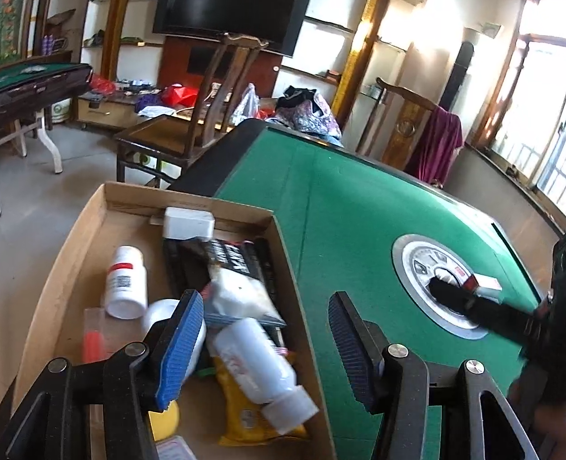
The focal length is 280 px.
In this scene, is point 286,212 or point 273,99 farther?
point 273,99

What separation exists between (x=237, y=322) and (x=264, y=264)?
119 mm

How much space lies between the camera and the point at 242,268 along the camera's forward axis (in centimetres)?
22.6

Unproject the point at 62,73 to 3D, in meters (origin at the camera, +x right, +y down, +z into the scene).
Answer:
(-1.167, -0.855, 0.953)

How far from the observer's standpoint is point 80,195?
52.05 inches

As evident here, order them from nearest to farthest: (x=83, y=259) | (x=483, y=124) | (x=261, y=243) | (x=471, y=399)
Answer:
(x=471, y=399), (x=83, y=259), (x=261, y=243), (x=483, y=124)

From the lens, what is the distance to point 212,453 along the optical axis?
139 mm

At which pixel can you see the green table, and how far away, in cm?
(349, 216), 46.1 cm

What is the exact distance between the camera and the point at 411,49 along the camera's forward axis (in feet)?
5.350

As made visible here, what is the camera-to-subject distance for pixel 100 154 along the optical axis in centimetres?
170.0

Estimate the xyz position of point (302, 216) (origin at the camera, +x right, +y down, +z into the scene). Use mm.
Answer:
(30, -20, 418)

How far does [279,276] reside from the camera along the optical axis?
0.274 m

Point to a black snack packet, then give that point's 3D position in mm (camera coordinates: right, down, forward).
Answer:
[222, 259], at (-49, 24, 221)

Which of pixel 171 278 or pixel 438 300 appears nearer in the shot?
pixel 171 278

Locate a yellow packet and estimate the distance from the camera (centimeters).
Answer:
(243, 416), 14.9 centimeters

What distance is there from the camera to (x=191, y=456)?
110mm

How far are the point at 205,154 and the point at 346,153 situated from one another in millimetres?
400

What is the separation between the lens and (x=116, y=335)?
172 millimetres

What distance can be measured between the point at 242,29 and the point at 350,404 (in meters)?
2.311

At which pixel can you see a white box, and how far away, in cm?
(189, 223), 25.8 cm

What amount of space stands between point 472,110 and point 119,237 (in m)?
2.319

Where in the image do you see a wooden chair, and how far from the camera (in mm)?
[196, 116], 918 mm

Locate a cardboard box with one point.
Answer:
(290, 292)
